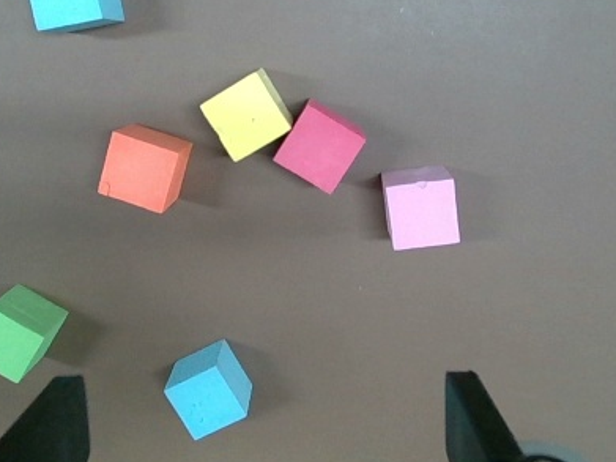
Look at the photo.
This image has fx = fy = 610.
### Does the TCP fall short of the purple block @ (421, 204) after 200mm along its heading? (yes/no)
Yes.

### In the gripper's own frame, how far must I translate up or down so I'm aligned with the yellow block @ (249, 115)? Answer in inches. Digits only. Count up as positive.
2

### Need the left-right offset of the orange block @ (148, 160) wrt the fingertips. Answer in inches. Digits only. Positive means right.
-5

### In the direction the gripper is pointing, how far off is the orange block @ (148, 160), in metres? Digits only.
0.38

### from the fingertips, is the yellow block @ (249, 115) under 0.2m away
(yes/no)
No.

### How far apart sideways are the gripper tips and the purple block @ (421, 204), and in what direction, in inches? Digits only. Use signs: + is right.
4

